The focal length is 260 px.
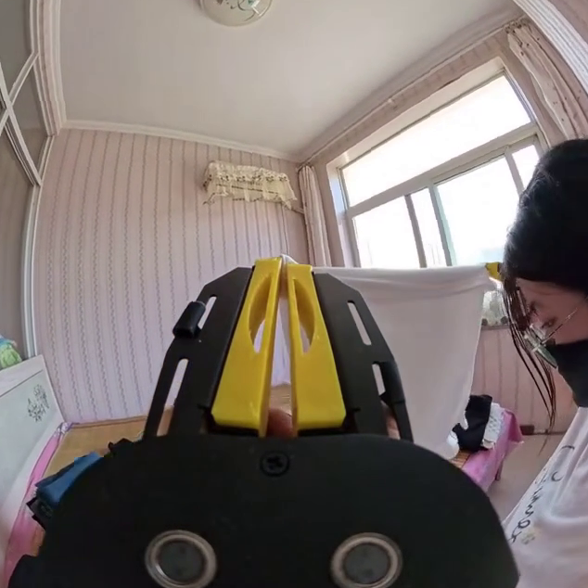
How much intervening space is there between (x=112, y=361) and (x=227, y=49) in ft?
8.34

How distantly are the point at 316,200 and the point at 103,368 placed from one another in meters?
2.70

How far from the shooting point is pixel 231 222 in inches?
96.14

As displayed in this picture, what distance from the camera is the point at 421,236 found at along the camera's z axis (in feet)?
7.03

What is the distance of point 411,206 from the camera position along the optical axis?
2230 mm

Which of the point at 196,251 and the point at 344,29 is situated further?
the point at 196,251

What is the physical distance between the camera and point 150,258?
198.4cm

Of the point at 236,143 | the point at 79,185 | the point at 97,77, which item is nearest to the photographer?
the point at 97,77

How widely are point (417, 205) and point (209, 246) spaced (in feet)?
6.50

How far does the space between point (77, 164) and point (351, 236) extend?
2.83 meters

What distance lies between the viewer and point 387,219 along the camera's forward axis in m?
2.45

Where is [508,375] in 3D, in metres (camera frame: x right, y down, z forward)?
(1.452, 0.599, 1.403)

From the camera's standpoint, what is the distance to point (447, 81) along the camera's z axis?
5.128ft

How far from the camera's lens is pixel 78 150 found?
162.1 cm

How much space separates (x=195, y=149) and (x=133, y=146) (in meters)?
0.64

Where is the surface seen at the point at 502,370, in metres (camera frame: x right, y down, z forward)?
(1.421, 0.569, 1.444)

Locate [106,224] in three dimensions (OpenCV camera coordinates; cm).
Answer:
(-155.9, -52.9, 177.8)

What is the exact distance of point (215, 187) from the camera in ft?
7.31

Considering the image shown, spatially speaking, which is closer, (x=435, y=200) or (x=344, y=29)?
(x=344, y=29)

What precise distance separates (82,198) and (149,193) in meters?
0.62

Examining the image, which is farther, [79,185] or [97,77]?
[79,185]

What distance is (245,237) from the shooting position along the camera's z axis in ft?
8.24

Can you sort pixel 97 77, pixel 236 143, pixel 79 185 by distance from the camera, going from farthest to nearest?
pixel 236 143 → pixel 79 185 → pixel 97 77
